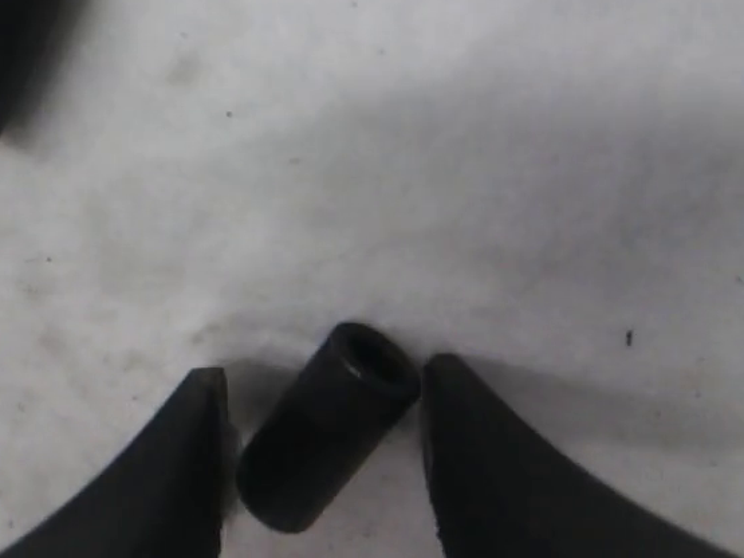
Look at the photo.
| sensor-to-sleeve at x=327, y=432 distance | 10.8 cm. |
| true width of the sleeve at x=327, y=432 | 1.8 cm. |
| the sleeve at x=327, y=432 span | 3.9 cm. |
